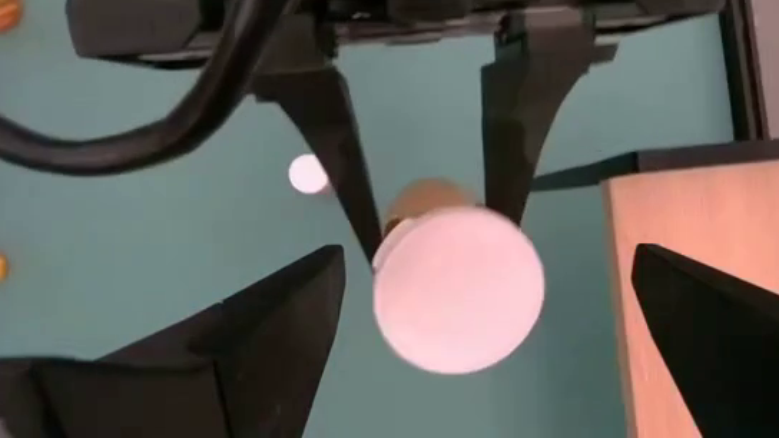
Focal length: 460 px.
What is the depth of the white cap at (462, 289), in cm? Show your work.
Actual span: about 4.4 cm
Edges: (374, 289), (543, 289)
Apparent span = 543 - 374 = 169 px
Depth = focal length * actual span / apparent span = 460 * 4.4 / 169 = 12.0 cm
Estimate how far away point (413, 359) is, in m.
0.12
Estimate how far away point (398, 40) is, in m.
0.15
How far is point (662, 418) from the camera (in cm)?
24.0
